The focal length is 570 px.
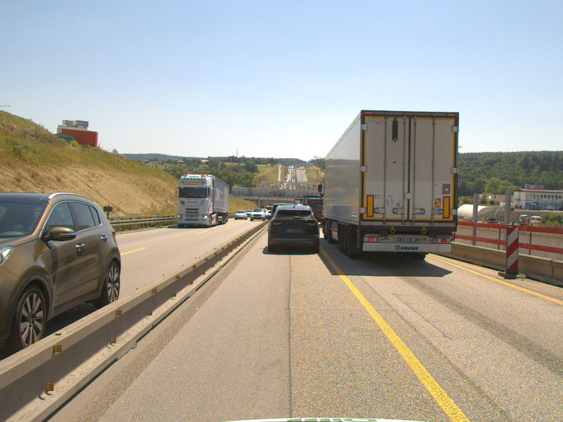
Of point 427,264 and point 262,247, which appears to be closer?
point 427,264

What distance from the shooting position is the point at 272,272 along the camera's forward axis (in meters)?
13.4

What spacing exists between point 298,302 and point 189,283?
2064 millimetres

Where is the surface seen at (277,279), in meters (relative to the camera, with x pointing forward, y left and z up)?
(12.12, 0.09, -1.39)

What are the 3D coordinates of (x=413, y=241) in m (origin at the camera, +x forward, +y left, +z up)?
(14.57, -3.42, -0.75)

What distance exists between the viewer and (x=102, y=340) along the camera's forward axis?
540 centimetres

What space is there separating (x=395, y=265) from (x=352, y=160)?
140 inches

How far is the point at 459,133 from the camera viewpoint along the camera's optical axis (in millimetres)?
14527

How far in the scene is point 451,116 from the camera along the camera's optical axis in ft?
47.6

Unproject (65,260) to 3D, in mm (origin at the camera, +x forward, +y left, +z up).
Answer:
(6409, 2397, -520)

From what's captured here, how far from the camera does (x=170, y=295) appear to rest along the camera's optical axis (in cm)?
837

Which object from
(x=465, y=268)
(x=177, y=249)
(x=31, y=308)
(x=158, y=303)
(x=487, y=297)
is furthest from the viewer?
(x=177, y=249)

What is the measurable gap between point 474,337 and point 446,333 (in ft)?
1.33

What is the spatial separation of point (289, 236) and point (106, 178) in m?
46.6

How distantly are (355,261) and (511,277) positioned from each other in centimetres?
490

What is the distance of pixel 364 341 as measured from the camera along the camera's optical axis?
254 inches

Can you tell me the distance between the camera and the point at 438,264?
1487 cm

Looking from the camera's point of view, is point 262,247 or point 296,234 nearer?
point 296,234

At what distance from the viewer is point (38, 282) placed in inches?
240

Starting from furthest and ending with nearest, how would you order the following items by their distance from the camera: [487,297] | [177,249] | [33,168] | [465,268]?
1. [33,168]
2. [177,249]
3. [465,268]
4. [487,297]

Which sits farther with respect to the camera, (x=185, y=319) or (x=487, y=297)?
(x=487, y=297)

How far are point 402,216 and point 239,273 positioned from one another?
4.45 meters

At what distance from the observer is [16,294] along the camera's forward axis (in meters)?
6.05
